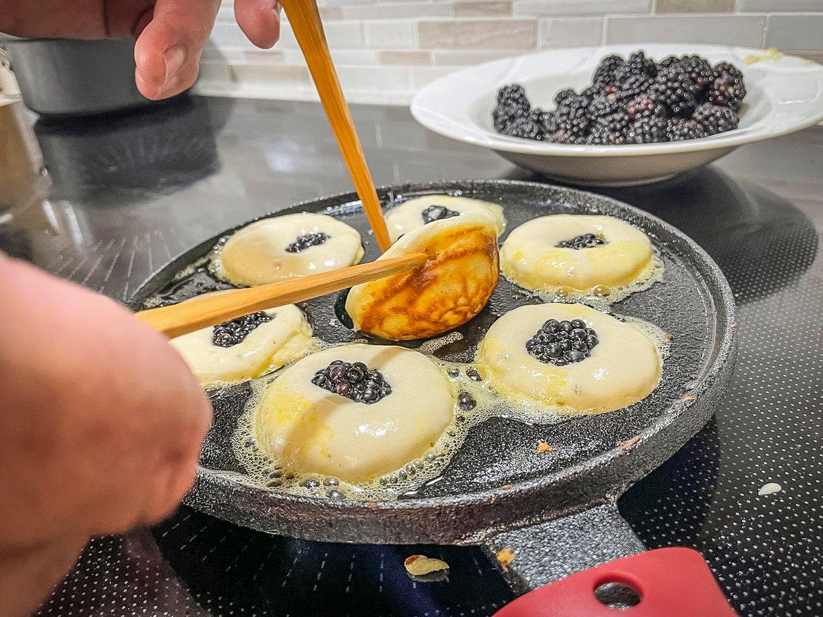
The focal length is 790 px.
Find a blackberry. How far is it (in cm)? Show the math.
Location: (353, 382)
Edge pixels: (315, 373), (391, 391)
Span in pixels = √((391 - 315)² + (391 - 373)²) = 78 px
Physical span ≈ 2.4 cm
Distance = focal length × physical span / span in pixels = 790 × 2.4 / 78 = 24.3 cm
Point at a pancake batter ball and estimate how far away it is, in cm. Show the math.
Location: (354, 415)
Edge pixels: (254, 428), (452, 395)
Span in pixels = √((452 - 254)² + (428 - 395)²) = 201 px
Physical span ≈ 6.1 cm
Distance = focal length × physical span / span in pixels = 790 × 6.1 / 201 = 24.0 cm
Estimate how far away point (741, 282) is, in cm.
32.1
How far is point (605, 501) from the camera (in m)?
0.203
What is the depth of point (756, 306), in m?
0.304
